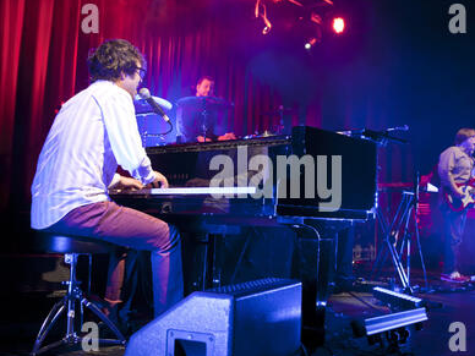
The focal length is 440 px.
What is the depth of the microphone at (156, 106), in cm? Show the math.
Edges: (139, 89), (171, 123)
Real size across the line of sight ≈ 31.7 cm
Apparent size = √((171 − 139)² + (123 − 89)²) = 47 px
Distance = focal length × real size / apparent size = 440 × 31.7 / 47 = 296.8 cm
